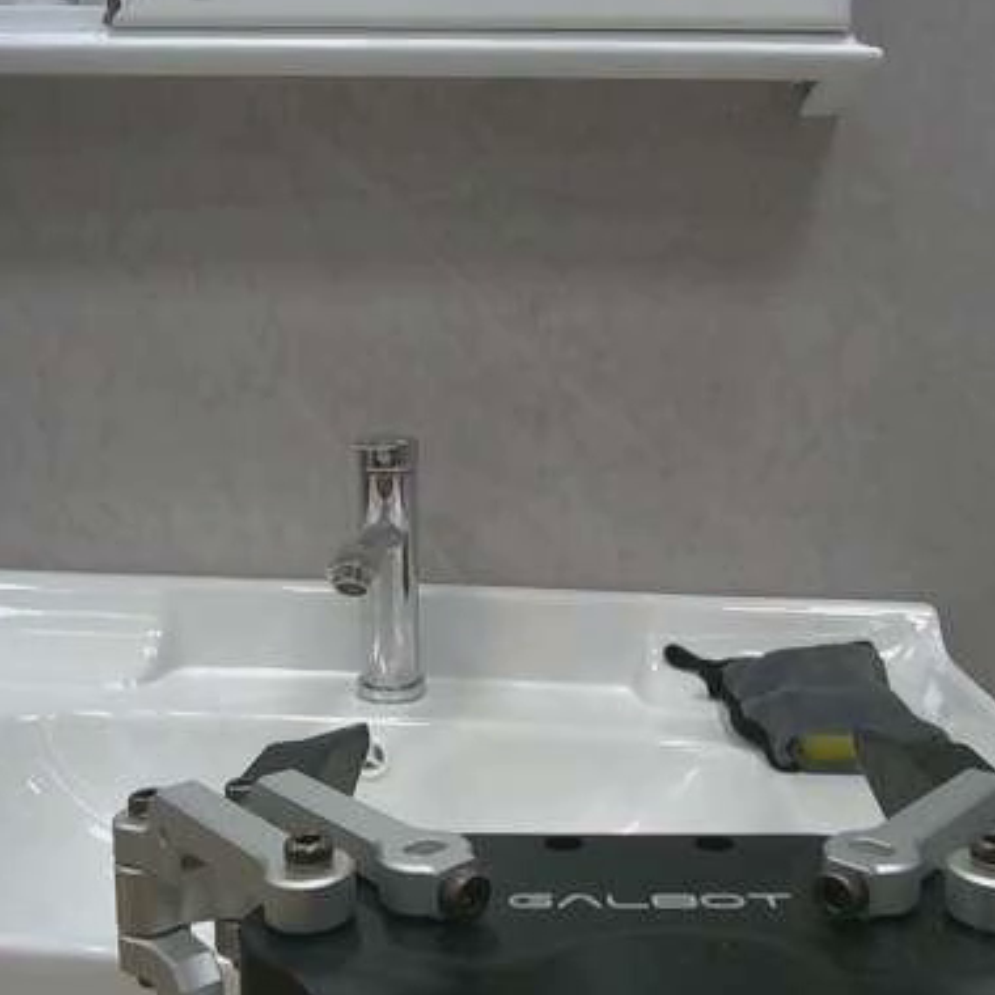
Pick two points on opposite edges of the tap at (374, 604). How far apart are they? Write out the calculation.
Real size: about 19.2 cm
Opposite edges: (371, 438), (377, 700)
Size in pixels = sqrt((377 - 371)^2 + (700 - 438)^2) = 262 px
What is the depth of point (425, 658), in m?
0.789
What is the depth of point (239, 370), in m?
0.803
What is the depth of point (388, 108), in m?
0.773
